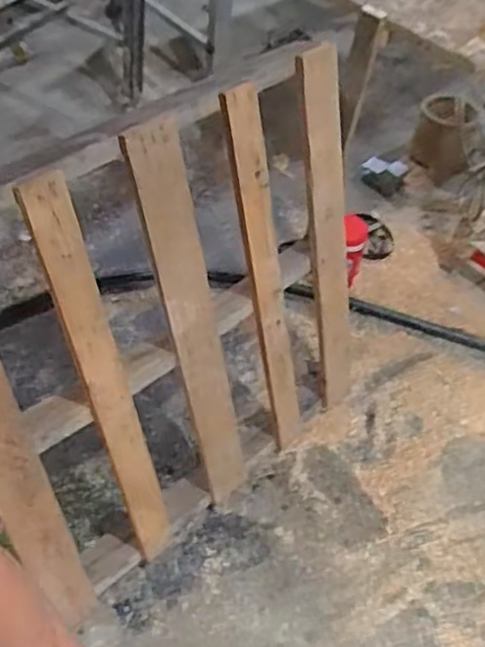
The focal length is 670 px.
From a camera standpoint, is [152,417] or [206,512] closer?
[206,512]

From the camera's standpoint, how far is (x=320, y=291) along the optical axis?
65.76 inches

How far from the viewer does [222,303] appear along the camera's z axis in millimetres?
1448

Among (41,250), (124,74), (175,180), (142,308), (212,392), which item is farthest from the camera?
(124,74)

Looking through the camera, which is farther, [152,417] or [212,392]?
[152,417]

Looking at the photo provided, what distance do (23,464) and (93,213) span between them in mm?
1228

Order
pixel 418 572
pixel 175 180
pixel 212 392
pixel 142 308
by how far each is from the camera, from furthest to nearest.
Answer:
pixel 142 308 → pixel 418 572 → pixel 212 392 → pixel 175 180

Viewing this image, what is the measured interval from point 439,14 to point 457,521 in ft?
4.033

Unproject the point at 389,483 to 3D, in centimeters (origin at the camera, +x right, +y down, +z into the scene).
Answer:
(38.1, 41.8, 174.2)

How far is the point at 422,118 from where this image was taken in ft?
8.498

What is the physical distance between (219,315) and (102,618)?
0.698 meters

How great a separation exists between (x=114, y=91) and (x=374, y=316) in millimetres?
1299

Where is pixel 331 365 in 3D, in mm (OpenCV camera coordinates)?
(237, 114, 1806)

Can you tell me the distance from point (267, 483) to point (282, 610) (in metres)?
0.316

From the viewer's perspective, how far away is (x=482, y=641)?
59.31 inches

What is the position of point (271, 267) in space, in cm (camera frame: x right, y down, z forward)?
(5.9, -11.5, 140.9)

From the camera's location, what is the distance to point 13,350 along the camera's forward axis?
1843 mm

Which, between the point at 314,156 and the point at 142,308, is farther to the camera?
the point at 142,308

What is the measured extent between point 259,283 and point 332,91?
41.5 cm

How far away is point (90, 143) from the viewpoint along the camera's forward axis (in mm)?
1071

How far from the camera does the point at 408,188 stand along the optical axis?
250.2cm

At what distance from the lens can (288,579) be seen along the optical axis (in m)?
1.531

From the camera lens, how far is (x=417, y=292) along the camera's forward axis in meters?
2.196
